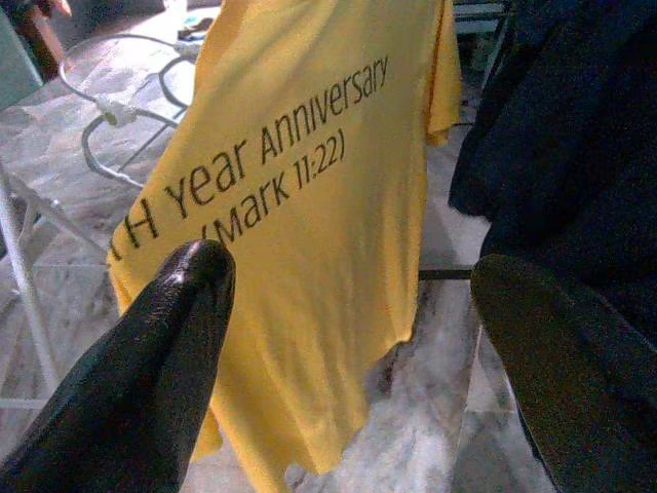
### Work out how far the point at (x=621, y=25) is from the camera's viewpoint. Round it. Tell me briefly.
Seen from the camera, the point at (x=621, y=25) lies at a depth of 9 in.

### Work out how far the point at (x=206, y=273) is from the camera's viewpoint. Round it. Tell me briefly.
Seen from the camera, the point at (x=206, y=273) lies at a depth of 3 in.

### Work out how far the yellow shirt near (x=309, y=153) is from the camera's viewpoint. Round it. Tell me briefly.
Seen from the camera, the yellow shirt near (x=309, y=153) lies at a depth of 12 in.

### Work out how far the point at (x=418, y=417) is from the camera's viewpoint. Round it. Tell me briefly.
Seen from the camera, the point at (x=418, y=417) lies at a depth of 30 in.

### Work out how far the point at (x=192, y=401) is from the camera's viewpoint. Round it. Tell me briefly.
Seen from the camera, the point at (x=192, y=401) lies at a depth of 3 in.

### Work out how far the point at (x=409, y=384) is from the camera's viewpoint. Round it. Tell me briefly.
Seen from the camera, the point at (x=409, y=384) lies at a depth of 32 in.

